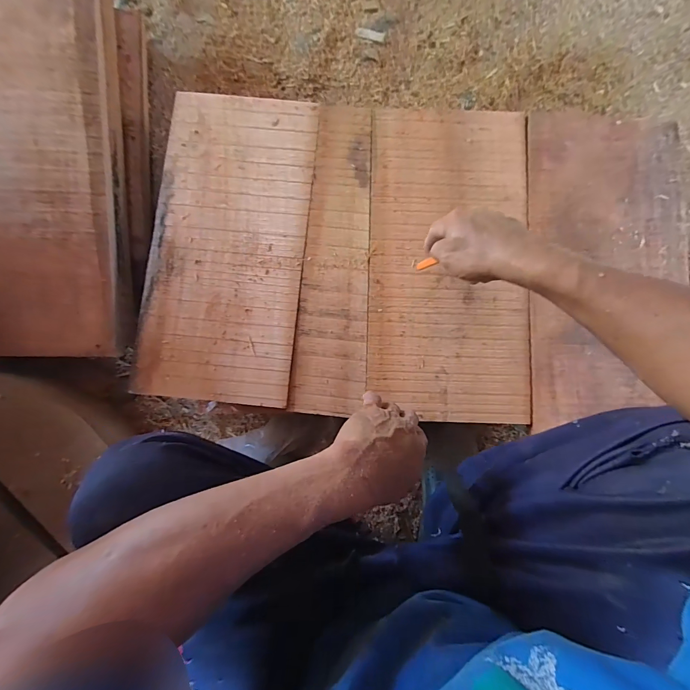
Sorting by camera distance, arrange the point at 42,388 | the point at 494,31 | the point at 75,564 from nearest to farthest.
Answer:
the point at 75,564, the point at 42,388, the point at 494,31

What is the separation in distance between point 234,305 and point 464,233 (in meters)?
0.367

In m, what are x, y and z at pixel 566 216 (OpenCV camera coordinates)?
(0.364, -0.210, 0.561)

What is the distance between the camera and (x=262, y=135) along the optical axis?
0.579 m

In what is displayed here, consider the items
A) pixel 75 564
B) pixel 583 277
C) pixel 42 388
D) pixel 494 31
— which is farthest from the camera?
pixel 494 31

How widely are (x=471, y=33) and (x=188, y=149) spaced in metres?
0.659

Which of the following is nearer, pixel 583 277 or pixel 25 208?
pixel 583 277

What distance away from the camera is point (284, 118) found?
0.581 meters

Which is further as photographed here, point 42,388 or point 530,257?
point 42,388

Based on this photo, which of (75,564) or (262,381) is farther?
(262,381)

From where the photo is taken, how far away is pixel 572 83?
2.435ft

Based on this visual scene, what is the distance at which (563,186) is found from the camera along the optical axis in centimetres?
56.7

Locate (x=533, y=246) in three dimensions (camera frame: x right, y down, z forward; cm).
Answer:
(16.1, -8.4, 29.2)

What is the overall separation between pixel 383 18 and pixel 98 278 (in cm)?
79.1

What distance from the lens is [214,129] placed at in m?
0.580

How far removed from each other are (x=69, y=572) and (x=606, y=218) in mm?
778

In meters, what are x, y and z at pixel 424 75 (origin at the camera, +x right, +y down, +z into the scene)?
(0.173, -0.586, 0.742)

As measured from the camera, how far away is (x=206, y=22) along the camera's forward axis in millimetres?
725

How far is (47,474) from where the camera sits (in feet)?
1.699

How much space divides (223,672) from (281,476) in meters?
0.198

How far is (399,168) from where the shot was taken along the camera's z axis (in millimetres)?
564

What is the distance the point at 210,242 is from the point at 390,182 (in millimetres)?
311

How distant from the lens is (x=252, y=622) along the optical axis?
319 millimetres
